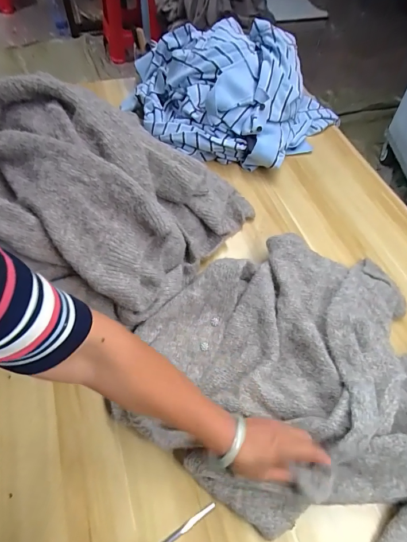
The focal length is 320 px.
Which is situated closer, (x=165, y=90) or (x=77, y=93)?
(x=77, y=93)

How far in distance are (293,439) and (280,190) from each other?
622 mm

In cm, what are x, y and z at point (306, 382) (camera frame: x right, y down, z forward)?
(16.9, 18.4, 52.3)

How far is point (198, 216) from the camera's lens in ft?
2.270

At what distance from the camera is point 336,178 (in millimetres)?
902

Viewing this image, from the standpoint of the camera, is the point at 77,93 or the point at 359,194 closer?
the point at 77,93

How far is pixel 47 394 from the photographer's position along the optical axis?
54.6cm

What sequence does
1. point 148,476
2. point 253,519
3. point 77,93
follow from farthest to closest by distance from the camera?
point 77,93 → point 148,476 → point 253,519

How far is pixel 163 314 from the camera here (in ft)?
1.928

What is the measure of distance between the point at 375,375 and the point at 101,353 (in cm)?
41.6

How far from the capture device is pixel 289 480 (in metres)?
0.428

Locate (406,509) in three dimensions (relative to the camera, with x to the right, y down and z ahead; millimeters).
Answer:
(294, 346, 453)

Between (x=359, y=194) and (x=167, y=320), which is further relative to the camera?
(x=359, y=194)

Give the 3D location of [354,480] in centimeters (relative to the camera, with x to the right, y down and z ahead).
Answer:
(21.2, 29.5, 44.1)

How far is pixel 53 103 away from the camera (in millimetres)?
556

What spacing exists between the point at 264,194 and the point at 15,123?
0.557 meters

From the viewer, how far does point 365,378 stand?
483 millimetres

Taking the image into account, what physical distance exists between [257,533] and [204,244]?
521 millimetres

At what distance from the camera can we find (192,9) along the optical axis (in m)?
1.923

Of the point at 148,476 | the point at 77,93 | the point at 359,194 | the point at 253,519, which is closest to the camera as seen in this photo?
the point at 253,519

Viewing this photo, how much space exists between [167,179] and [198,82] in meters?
0.364

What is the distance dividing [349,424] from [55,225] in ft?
1.705

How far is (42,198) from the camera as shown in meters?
0.523
